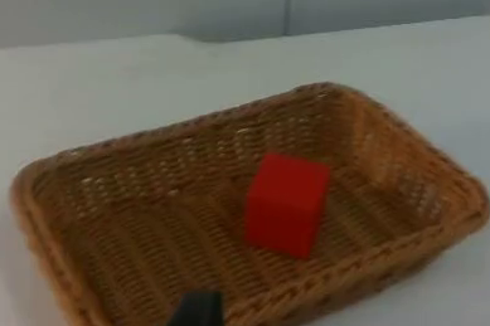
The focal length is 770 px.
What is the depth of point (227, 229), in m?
0.573
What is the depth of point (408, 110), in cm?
73.8
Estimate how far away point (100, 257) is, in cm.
54.5
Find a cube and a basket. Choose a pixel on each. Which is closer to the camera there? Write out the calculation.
Cube: at (287, 205), depth ≈ 52.1 cm
Basket: at (175, 137), depth ≈ 58.5 cm
Comparison: 52.1 < 58.5
Closer to the camera: cube
